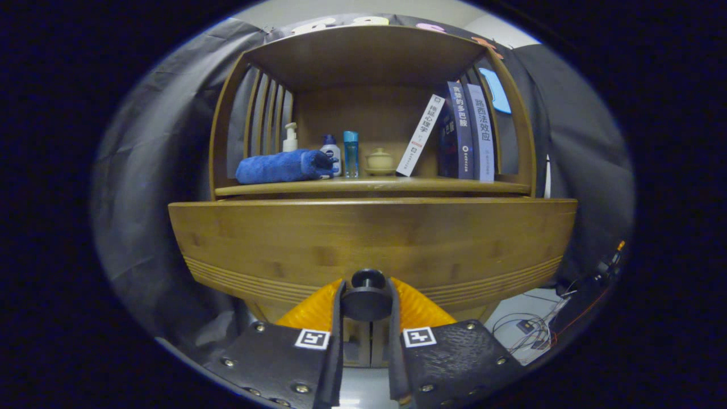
[request] Determine whether the pump bottle located at (290, 138) or the rolled blue towel located at (284, 166) is closer to the camera.
[reply] rolled blue towel
[request] Determine whether the countertop located at (375, 186) or the little lidded pot located at (379, 161) is closer to the camera.
[reply] countertop
[request] Determine whether the spot at pixel (469, 299) or the round black knob located at (367, 296) is closer to the camera.
[reply] round black knob located at (367, 296)
